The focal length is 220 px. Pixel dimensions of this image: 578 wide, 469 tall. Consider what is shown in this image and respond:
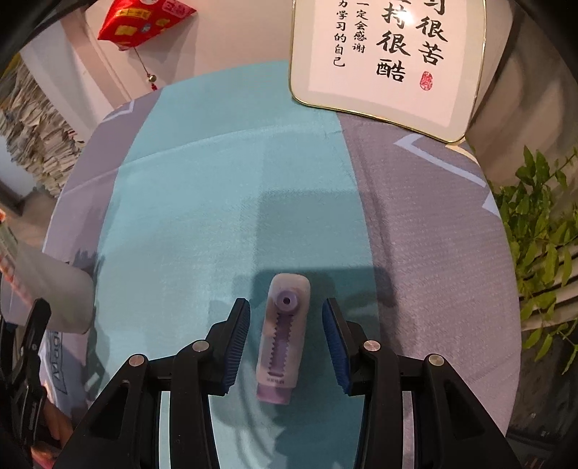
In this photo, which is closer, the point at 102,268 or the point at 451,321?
the point at 451,321

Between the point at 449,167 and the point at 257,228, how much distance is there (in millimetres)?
188

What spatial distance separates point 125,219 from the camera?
173 mm

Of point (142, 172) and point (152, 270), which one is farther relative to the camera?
point (142, 172)

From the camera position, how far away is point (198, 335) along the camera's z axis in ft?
0.437

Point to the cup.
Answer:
[47,289]

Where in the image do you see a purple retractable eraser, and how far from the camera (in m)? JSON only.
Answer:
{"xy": [284, 343], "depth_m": 0.115}

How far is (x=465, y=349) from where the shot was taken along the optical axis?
0.109 meters

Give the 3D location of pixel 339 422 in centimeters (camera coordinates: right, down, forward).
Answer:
(3.3, 11.0, 10.5)

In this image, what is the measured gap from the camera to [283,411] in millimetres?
111

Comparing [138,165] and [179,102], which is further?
[179,102]

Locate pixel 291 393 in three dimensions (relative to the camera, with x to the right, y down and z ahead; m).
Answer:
(0.003, 0.090, 0.115)

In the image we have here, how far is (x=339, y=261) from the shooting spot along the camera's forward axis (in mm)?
143

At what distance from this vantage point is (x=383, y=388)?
5.4cm

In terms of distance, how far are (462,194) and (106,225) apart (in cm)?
34.6

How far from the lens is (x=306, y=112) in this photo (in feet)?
0.643

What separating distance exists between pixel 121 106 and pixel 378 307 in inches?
19.91

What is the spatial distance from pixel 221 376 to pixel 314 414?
8.5 cm

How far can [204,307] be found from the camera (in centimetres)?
14.0
